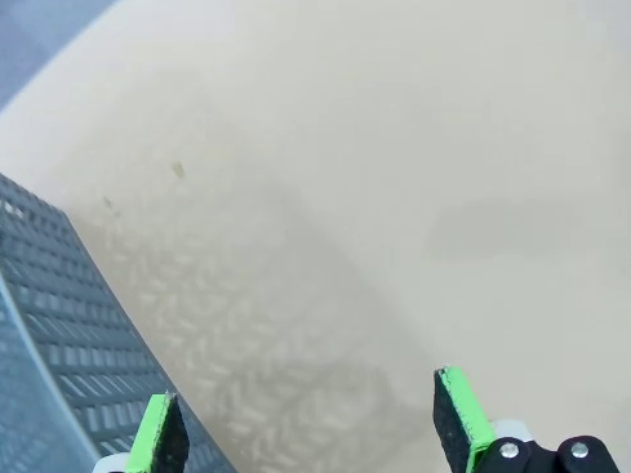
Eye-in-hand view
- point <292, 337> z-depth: 27.9 cm
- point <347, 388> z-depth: 26.8 cm
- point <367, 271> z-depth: 28.2 cm
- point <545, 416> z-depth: 24.7 cm
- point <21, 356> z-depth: 29.7 cm
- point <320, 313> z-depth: 28.0 cm
